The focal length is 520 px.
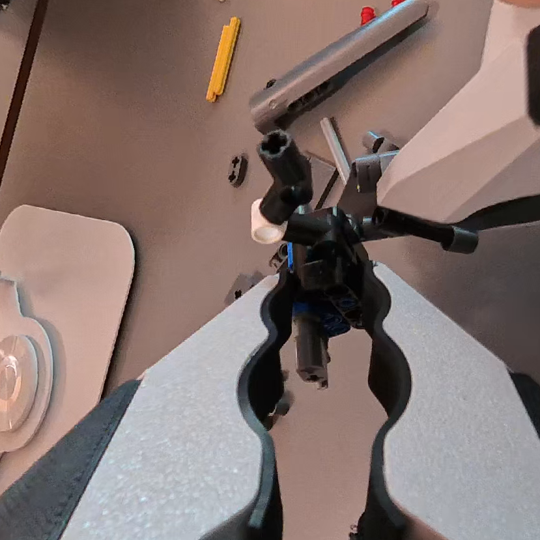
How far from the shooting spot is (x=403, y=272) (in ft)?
0.646

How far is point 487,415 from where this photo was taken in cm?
8.0

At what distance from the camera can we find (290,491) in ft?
0.678

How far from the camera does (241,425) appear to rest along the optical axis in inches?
3.24

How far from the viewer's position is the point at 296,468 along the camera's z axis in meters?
0.207

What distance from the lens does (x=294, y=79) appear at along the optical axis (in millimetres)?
238

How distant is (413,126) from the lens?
209 mm

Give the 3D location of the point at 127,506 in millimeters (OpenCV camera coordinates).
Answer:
(-19, 32, 70)

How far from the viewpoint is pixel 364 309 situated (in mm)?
132

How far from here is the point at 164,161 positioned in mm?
310
